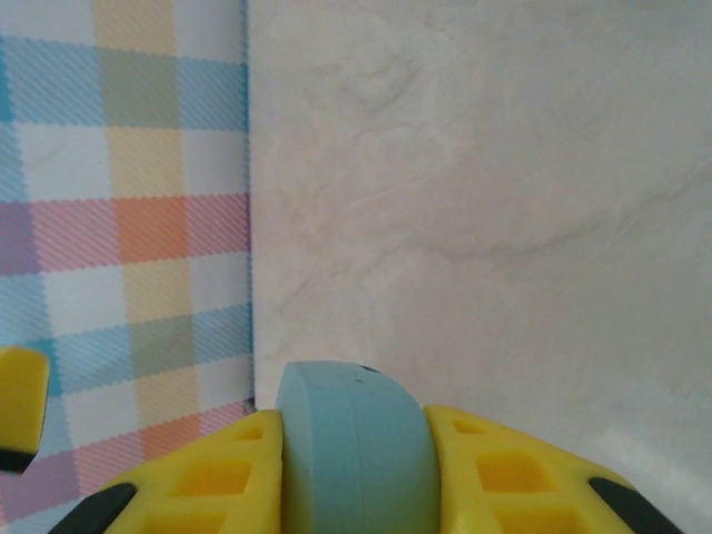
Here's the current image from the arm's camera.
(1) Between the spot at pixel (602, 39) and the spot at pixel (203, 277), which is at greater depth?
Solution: the spot at pixel (203, 277)
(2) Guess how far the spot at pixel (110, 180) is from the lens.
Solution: 54.4 cm
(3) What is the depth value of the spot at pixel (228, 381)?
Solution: 71.1 cm
